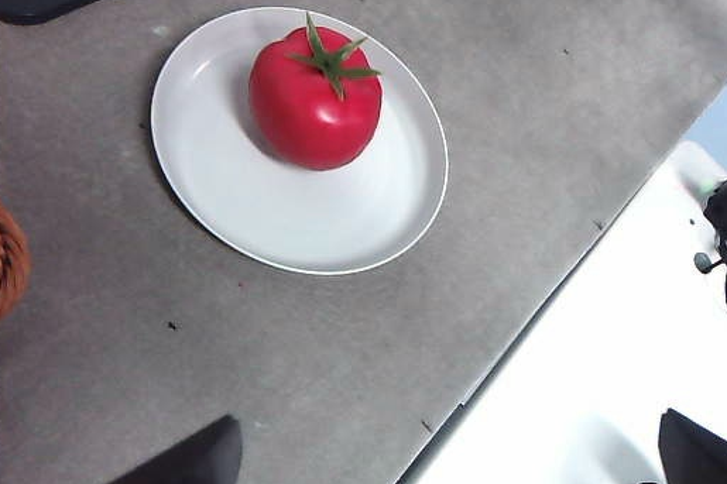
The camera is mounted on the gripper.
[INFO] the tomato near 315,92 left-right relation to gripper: left
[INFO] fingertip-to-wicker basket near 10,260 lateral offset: 0.191 m to the left
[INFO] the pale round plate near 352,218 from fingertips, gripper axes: 0.067 m to the left, then 0.040 m down, then 0.299 m forward
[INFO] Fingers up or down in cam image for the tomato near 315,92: up
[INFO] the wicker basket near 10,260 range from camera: 0.277 m
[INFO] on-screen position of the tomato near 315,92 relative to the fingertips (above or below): above
